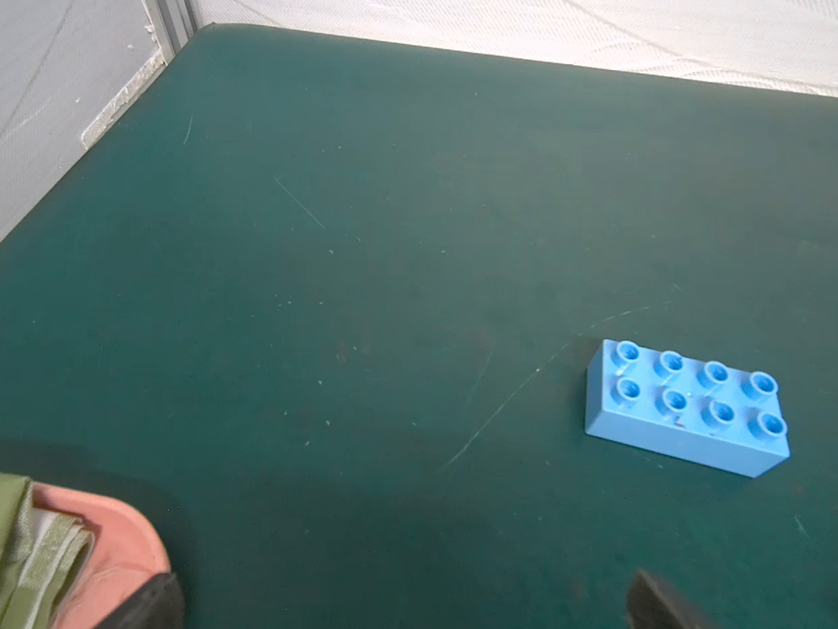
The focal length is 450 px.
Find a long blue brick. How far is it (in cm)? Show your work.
Position in the image: (694, 410)
Endpoints: (678, 457), (700, 362)
Apparent span = √((700 - 678)² + (457 - 362)²) = 98 px
True span ≈ 3.6 cm
Depth = focal length · true span / apparent span = 450 · 3.6 / 98 = 16.5 cm
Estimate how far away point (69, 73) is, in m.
0.321
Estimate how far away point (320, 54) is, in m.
0.366
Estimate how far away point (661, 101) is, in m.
0.327
